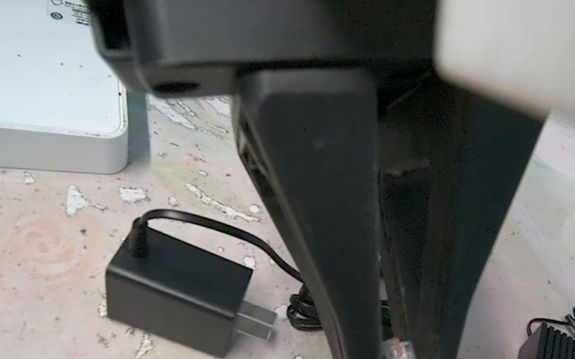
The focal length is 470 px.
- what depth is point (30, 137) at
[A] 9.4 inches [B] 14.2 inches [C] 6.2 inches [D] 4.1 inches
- [A] 9.4 inches
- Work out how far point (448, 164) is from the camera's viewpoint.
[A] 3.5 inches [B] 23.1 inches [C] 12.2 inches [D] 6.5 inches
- [A] 3.5 inches
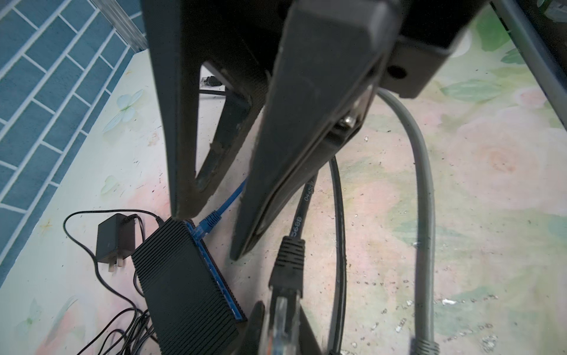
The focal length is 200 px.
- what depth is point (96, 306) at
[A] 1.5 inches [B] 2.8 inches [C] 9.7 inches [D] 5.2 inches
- [C] 9.7 inches
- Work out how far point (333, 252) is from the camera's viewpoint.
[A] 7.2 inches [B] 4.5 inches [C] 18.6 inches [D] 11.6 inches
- [A] 7.2 inches
